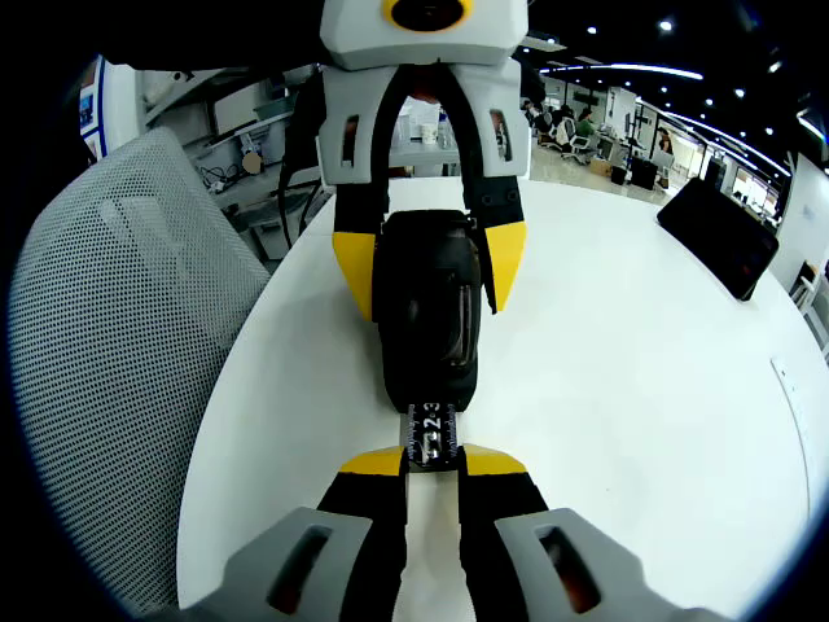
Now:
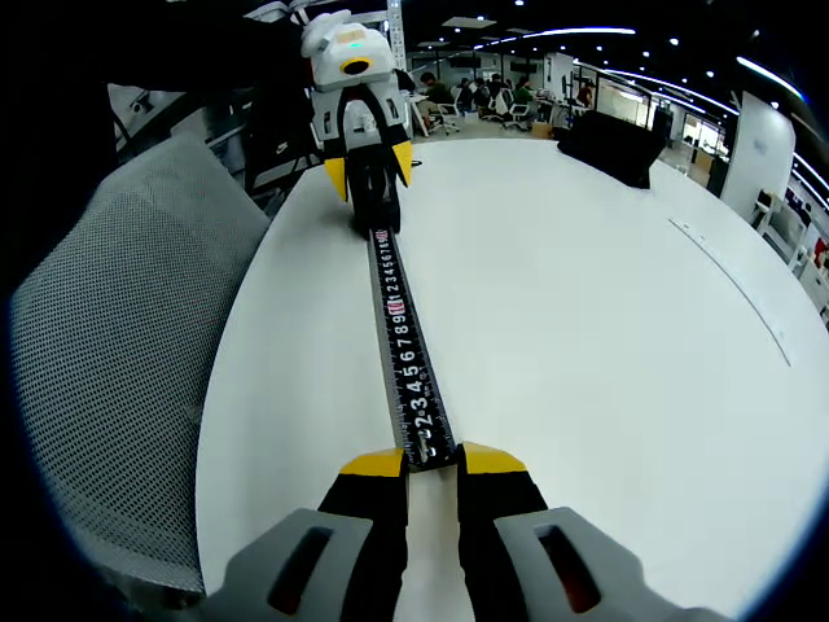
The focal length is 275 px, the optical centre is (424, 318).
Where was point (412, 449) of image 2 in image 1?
on the gripper
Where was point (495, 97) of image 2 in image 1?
[557, 126]
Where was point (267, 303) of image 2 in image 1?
[231, 488]
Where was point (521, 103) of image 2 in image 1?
[582, 135]
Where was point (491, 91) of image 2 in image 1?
[554, 119]
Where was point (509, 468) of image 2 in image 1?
on the gripper
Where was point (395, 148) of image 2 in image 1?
[491, 231]
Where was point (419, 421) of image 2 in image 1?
moved
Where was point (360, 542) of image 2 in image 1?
on the gripper
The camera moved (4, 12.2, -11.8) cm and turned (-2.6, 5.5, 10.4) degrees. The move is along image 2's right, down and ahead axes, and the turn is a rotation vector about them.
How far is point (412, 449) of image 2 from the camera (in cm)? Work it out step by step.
Same point in image 1: it moves with the camera, so can't triangulate
Depth by eye ≈ 11.2 cm
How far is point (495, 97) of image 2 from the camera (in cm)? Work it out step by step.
Same point in image 1: (557, 126)
Lens distortion: too large to triangulate
Depth by eye ≈ 361.6 cm
